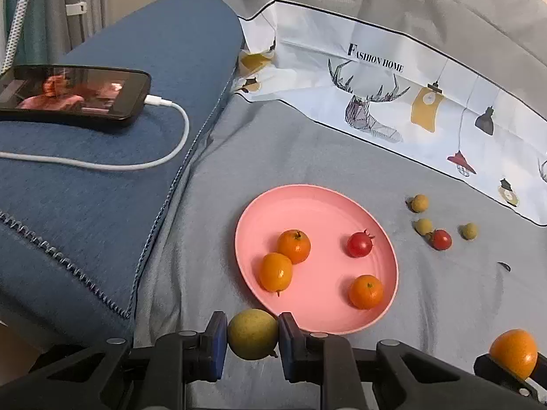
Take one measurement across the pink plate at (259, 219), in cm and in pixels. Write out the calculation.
Physical size ≈ 19.8 cm
Edge pixels: (239, 218), (393, 298)
Size in the image = √((393 - 239)² + (298 - 218)²) = 174 px
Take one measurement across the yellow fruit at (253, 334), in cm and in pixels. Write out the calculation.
Physical size ≈ 2.1 cm
Edge pixels: (253, 309), (253, 360)
Size in the image = 360 - 309 = 51 px
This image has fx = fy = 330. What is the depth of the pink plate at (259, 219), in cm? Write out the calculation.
Depth = focal length · physical size / size in the image = 330 · 19.8 / 174 = 37.6 cm
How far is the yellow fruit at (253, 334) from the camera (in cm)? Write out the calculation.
Depth = focal length · physical size / size in the image = 330 · 2.1 / 51 = 13.6 cm
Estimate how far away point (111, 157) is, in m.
0.229
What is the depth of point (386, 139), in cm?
56.6
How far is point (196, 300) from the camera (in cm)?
31.8
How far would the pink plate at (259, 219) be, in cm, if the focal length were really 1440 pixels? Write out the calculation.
Depth = focal length · physical size / size in the image = 1440 · 19.8 / 174 = 163.9 cm
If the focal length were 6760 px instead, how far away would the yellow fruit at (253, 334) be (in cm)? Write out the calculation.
Depth = focal length · physical size / size in the image = 6760 · 2.1 / 51 = 278.4 cm
